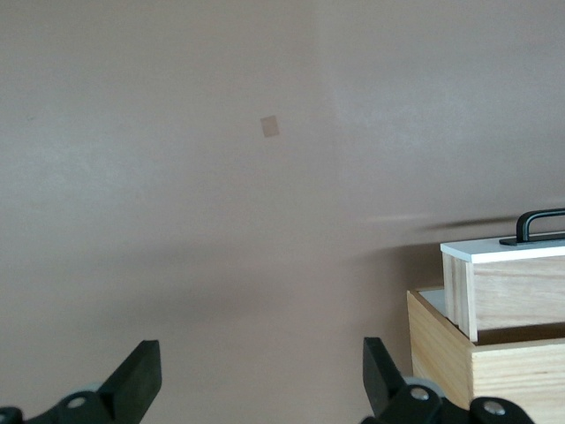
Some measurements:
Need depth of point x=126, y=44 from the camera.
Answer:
I'd estimate 51.8 centimetres.
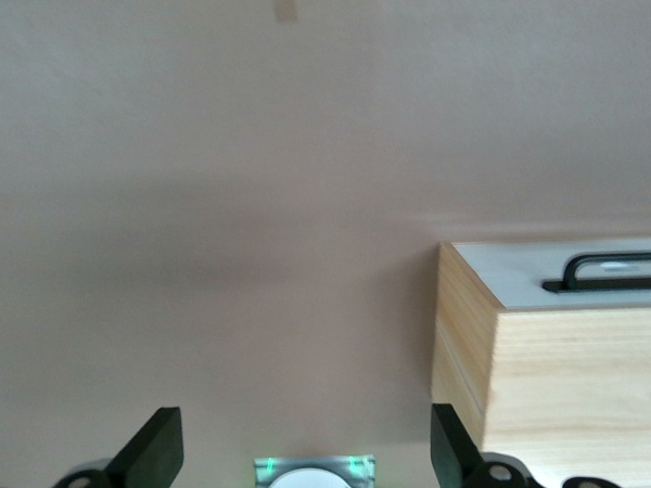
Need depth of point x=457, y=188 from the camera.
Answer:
I'd estimate 52.8 centimetres.
